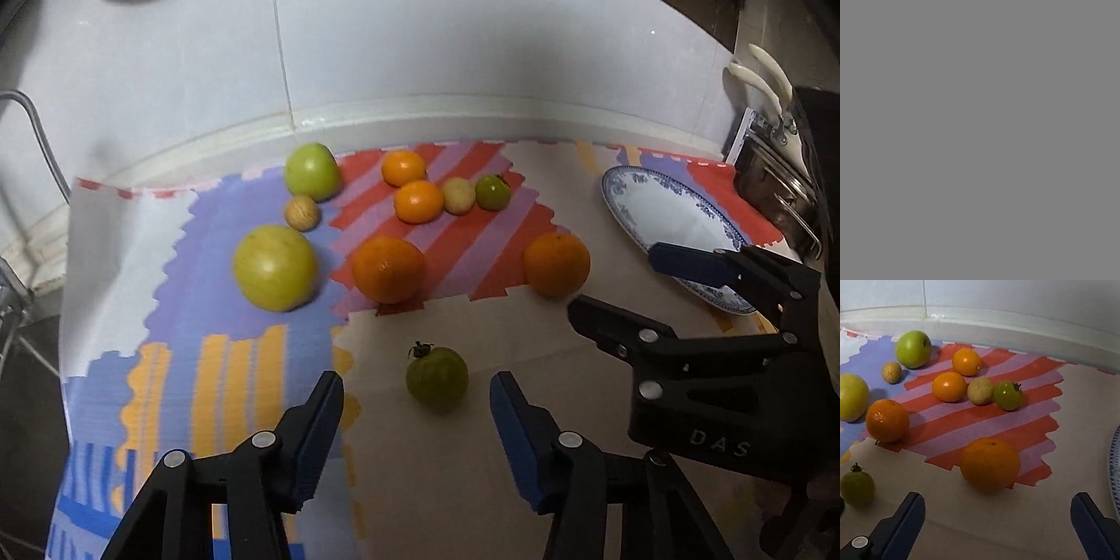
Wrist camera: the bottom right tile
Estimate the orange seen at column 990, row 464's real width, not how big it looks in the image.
4.1 cm
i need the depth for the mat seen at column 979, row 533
14.6 cm
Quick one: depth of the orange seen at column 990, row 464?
15.0 cm
